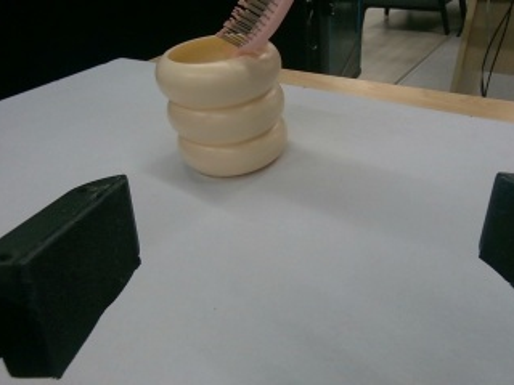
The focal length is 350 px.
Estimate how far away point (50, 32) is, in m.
1.086
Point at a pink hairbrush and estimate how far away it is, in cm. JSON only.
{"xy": [257, 18], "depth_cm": 24.3}
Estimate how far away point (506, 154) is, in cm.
30.0
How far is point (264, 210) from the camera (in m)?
0.269
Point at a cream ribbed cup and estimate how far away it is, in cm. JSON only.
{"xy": [219, 85], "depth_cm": 25.5}
